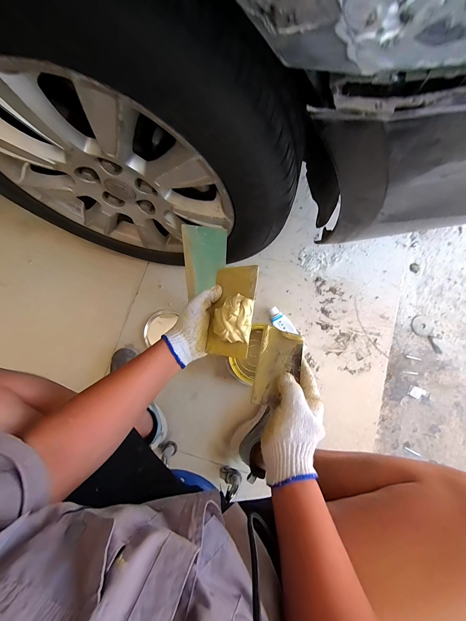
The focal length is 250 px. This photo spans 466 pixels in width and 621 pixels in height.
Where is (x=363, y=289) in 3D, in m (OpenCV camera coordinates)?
(0.421, -0.066, 0.821)

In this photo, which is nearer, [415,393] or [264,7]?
[264,7]

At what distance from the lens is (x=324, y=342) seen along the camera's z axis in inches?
30.81

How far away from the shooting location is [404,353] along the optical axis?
0.783 meters

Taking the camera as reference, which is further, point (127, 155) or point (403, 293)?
point (403, 293)

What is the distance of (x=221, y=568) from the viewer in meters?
0.272

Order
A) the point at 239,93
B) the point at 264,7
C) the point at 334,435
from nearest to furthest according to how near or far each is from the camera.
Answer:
the point at 264,7
the point at 239,93
the point at 334,435

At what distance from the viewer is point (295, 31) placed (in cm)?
18.0

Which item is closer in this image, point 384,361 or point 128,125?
point 128,125

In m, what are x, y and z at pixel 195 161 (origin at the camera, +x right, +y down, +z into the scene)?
(-0.055, -0.219, 0.376)

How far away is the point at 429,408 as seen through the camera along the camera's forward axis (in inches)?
29.42

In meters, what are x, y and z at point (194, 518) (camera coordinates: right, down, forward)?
(-0.044, 0.238, 0.291)

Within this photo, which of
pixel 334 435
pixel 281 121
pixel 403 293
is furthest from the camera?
pixel 403 293

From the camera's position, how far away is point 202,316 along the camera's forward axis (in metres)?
0.446

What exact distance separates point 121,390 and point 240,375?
0.314 metres

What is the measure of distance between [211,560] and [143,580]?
0.104 metres

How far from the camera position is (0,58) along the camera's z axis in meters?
0.292

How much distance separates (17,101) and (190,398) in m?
0.704

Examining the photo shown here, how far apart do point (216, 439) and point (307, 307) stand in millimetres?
480

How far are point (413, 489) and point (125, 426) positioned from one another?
391 millimetres

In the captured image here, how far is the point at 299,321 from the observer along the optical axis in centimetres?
79.2

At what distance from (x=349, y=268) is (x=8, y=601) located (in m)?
0.911

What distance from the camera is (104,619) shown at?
6.55 inches
